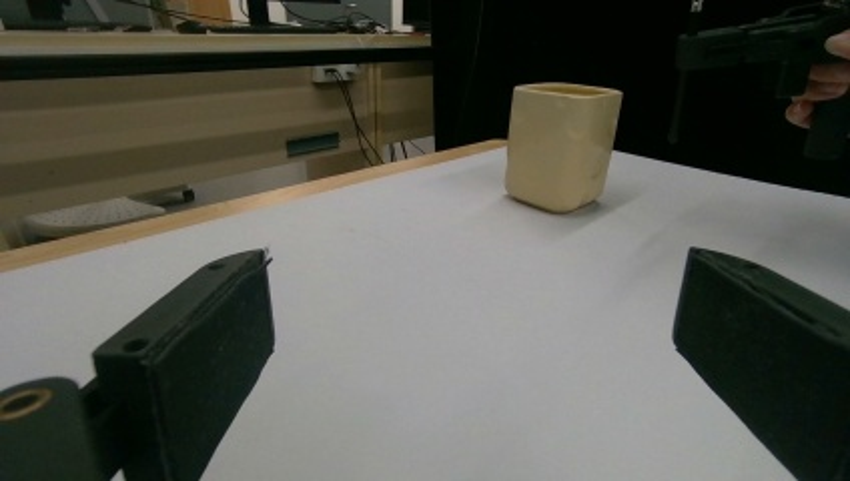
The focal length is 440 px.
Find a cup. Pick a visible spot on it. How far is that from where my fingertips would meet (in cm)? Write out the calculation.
Where the fingertips would meet: at (462, 269), depth ~ 11.4 cm
Cup: at (558, 145), depth ~ 38.5 cm
Forward = object depth - fingertip depth = 38.5 - 11.4 = 27.1 cm
Right of the fingertips ~ 10.8 cm
Down from the fingertips ~ -9.2 cm
Distance = sqrt(forward**2 + right**2 + down**2) = sqrt(27.1**2 + 10.8**2 + (-9.2)**2) = 30.6 cm
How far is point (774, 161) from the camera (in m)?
0.78
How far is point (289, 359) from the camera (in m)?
0.23
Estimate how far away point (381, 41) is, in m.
1.34
